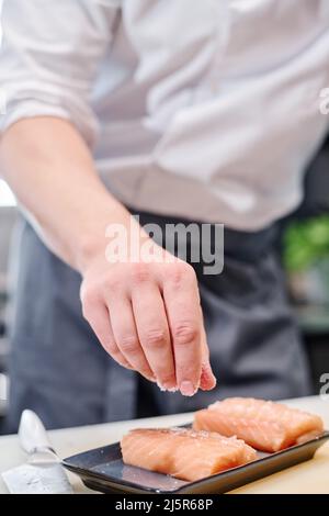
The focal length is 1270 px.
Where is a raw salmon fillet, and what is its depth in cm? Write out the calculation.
Position in the image: (184, 452)
Opposite edges: (121, 448), (256, 457)
Apparent size = sqrt((256 - 121)**2 + (457 - 448)**2) = 135 px
Actual size ~ 12.3 cm
Depth = focal length * actual size / apparent size = 1270 * 12.3 / 135 = 115.7 cm
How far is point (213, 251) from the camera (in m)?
1.65
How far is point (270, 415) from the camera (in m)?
1.25
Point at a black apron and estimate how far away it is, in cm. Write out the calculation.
Position in the image: (121, 393)
Opposite edges: (11, 351), (294, 325)
Apparent size = sqrt((294 - 11)**2 + (351 - 325)**2) = 284 px
Actual size ~ 38.3 cm
Depth = focal length * actual size / apparent size = 1270 * 38.3 / 284 = 171.3 cm
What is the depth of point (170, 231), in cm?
161.3
